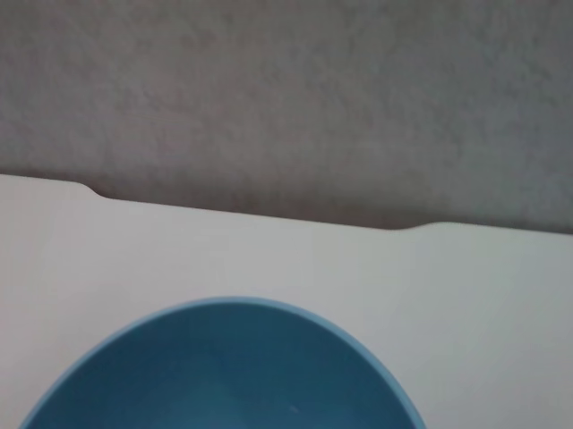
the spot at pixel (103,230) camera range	0.548 metres.
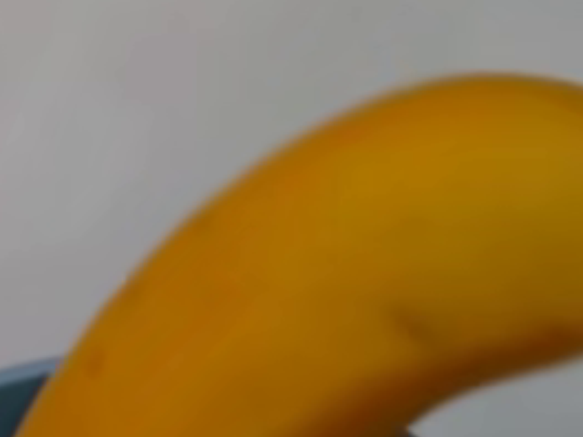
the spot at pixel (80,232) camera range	0.361 metres.
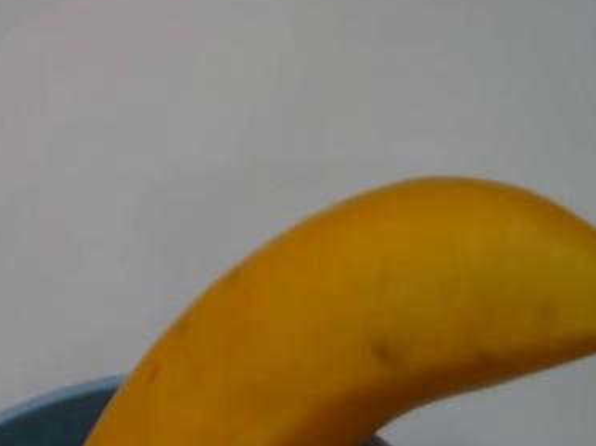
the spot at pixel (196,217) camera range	0.335 metres.
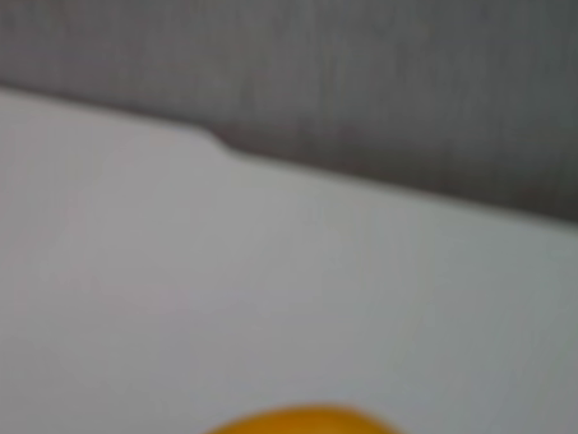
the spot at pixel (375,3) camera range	0.508 metres.
